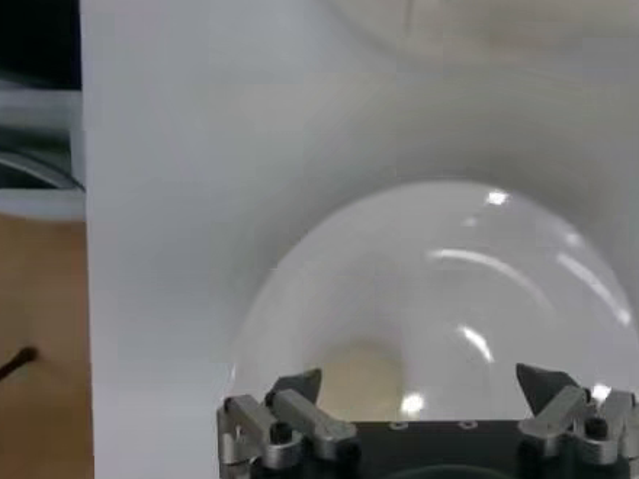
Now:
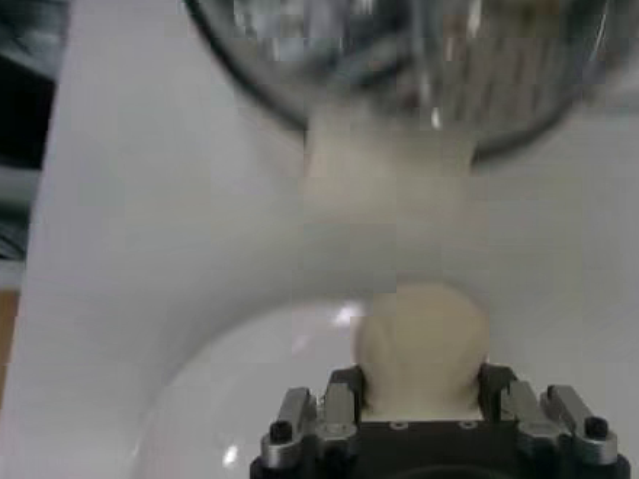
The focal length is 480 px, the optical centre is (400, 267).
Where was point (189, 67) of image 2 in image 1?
out of view
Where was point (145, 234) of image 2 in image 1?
[214, 125]
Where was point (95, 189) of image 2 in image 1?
[150, 76]
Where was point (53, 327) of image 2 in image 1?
[130, 237]
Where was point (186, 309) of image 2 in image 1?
[270, 208]
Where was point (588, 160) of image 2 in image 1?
out of view
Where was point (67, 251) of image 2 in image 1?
[132, 152]
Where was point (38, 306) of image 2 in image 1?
[111, 216]
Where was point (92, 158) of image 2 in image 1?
[141, 39]
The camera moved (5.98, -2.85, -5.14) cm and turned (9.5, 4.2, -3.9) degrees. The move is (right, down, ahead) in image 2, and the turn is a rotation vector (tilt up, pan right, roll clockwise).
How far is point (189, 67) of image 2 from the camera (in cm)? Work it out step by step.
In image 1: out of view, so can't triangulate
Estimated depth ~ 43.1 cm
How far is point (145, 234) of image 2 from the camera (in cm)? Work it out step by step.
In image 1: (214, 125)
Lens distortion: small
Without the rotation = (214, 125) rotated by (-9.5, -4.2, 3.9) degrees = (188, 192)
Parallax in x = 188 - 145 = 43 px
Pixels from centre = 188 - 400 = -212 px
Depth = (focal length * move right - pixels from centre * move ahead) / parallax = (480 * 5.98 - (-212) * (-5.14)) / 43 = (2870.4 - 1089.68) / 43 = 1780.72 / 43 = 41.4 cm
